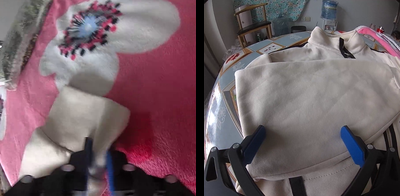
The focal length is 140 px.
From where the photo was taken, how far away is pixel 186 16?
0.350 ft

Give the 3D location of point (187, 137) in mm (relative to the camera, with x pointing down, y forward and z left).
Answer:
(29, 88, -71)

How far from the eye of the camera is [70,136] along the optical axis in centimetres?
13.7

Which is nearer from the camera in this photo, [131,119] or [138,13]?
[131,119]

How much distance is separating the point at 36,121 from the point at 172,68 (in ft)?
0.720

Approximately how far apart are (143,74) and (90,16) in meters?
0.162

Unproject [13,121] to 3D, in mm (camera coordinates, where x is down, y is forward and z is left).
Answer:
(55, 294, 213)

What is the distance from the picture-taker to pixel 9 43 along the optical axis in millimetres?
360

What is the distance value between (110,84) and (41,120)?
13.9 centimetres

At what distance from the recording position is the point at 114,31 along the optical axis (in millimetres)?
167

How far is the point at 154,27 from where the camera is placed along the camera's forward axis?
0.428ft

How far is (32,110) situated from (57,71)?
0.293 feet

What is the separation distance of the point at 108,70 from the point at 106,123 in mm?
66

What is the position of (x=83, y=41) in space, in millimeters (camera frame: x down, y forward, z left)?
(-90, 203, 23)

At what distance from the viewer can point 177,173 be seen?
0.084 m

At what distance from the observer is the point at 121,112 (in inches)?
4.68

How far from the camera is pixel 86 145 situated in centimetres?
10.5

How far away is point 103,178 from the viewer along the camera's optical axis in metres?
0.106

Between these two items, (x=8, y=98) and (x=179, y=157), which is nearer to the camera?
(x=179, y=157)

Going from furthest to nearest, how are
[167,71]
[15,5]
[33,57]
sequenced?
[15,5] > [33,57] > [167,71]

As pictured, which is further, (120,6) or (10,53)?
(10,53)

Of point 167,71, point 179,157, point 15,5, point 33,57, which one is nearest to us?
point 179,157

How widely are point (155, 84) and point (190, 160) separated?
0.241ft
